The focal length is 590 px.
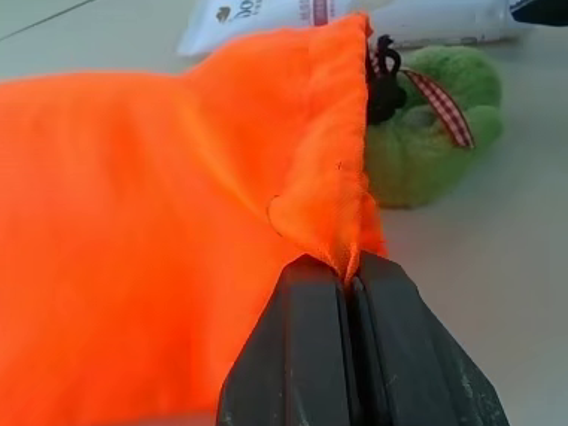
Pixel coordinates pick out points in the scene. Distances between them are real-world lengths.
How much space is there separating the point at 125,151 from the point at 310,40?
2.43 inches

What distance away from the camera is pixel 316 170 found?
106 mm

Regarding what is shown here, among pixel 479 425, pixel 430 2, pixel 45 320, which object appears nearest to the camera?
pixel 479 425

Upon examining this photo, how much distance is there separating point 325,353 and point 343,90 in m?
0.08

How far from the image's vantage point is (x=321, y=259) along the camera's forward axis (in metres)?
0.09

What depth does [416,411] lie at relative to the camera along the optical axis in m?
0.06

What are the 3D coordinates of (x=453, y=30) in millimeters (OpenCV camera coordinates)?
(76, -82, 264)

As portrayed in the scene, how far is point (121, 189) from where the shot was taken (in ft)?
0.54

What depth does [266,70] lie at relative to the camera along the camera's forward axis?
0.519 ft

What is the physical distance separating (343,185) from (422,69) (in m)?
0.13

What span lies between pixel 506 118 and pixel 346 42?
11.1 centimetres

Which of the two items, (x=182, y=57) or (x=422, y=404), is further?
(x=182, y=57)

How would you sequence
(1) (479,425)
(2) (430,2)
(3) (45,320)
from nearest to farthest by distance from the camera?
(1) (479,425)
(3) (45,320)
(2) (430,2)

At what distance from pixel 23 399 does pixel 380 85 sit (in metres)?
0.14

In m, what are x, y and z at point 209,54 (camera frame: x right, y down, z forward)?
(-0.035, -0.074, 0.277)

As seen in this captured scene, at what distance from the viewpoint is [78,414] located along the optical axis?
0.14 m

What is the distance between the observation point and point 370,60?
197mm

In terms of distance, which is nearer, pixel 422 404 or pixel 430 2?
pixel 422 404

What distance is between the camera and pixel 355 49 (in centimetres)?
14.2

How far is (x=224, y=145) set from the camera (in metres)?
0.15

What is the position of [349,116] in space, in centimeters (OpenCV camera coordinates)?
(1.3, -1.9, 12.0)
